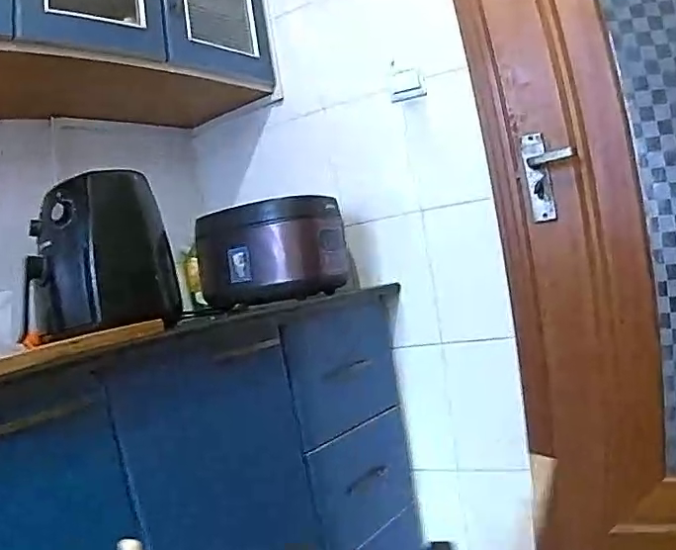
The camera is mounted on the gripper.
The surface at x=341, y=182 sits 1.4 metres from the camera.
Going straight from the surface at x=315, y=148 to the surface at x=506, y=282 covers 0.6 metres.
Of the surface at x=136, y=398 and the surface at x=315, y=148, the lower depth value goes to the surface at x=136, y=398.
The distance from the surface at x=136, y=398 to the surface at x=40, y=108 is 0.8 metres.
The surface at x=40, y=108 has a depth from the camera of 1.2 metres.
Depth-wise, of the surface at x=256, y=77 and the surface at x=506, y=282, the nearer is the surface at x=506, y=282.
The camera sees the surface at x=174, y=467 at a depth of 0.8 metres.
